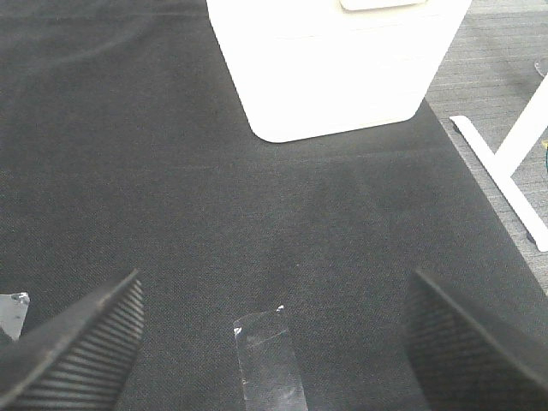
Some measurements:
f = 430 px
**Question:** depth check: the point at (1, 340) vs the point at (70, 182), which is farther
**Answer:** The point at (70, 182)

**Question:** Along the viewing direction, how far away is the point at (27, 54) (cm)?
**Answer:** Around 57.6 centimetres

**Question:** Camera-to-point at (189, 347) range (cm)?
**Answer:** Around 34.8 centimetres

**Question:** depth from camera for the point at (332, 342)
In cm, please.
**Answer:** Around 35.7 centimetres

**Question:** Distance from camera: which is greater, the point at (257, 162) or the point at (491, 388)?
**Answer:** The point at (257, 162)

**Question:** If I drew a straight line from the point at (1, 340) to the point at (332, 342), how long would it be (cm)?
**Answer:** Around 26.2 centimetres

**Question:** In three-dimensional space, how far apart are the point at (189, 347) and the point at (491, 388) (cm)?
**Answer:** Around 30.1 centimetres

